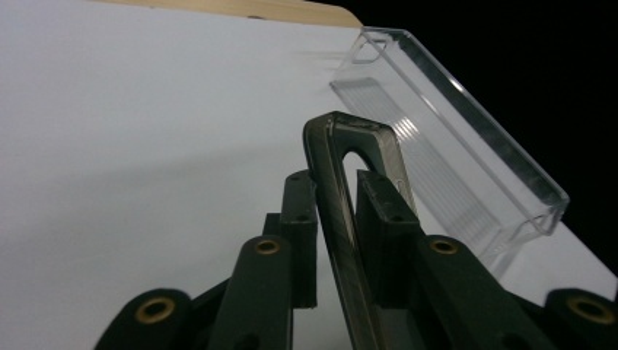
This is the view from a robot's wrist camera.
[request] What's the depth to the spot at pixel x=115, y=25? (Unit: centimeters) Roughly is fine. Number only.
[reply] 27
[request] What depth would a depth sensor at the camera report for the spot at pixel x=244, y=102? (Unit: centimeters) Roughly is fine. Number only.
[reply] 29
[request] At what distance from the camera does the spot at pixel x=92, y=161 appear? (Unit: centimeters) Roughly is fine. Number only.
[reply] 20
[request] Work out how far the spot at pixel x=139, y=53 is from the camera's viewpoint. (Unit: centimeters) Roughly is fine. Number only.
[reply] 26
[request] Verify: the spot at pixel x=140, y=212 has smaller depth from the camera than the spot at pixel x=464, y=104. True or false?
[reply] True
